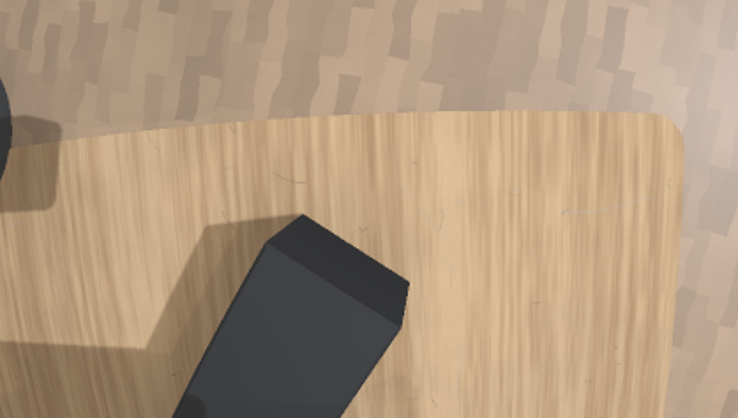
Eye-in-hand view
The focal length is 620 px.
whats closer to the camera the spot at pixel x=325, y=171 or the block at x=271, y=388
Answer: The block at x=271, y=388
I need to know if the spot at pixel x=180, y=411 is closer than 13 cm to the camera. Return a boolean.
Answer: False
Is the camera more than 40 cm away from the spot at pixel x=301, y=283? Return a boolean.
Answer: False
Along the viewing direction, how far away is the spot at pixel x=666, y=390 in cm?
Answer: 26.4 cm
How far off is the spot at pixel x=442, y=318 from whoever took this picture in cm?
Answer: 27.1 cm
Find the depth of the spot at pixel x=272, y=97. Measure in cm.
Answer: 26.6 cm
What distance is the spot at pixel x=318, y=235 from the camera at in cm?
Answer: 25.3 cm
